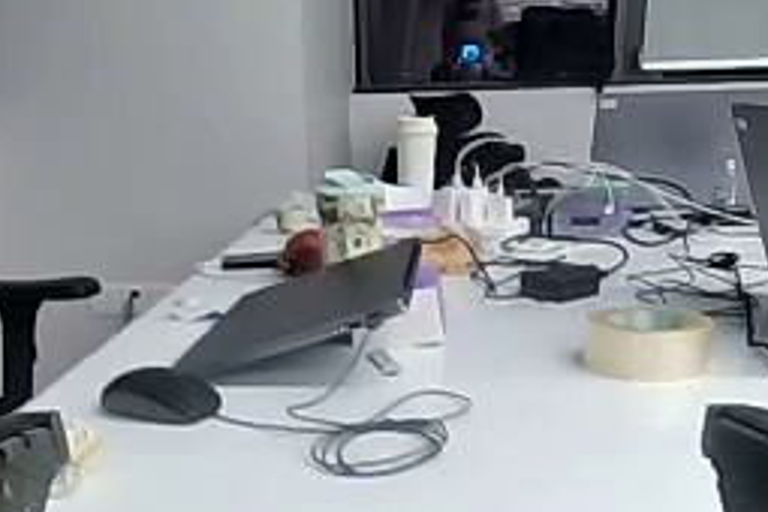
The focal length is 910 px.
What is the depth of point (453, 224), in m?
1.279
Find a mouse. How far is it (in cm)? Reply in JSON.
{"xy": [155, 393], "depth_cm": 73.8}
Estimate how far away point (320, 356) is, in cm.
89.1
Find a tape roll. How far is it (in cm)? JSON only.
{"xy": [643, 341], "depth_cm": 78.8}
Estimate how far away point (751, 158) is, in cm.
99.0
